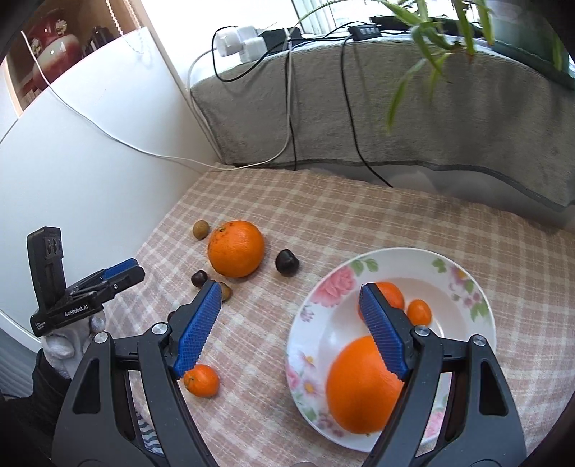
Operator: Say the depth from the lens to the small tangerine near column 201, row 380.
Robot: Maybe 0.163m.
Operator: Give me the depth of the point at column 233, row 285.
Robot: The camera is 0.265m from the point at column 233, row 285.
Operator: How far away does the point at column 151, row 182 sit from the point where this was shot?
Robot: Depth: 0.386m.
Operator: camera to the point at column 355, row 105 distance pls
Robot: 0.242m from the camera.
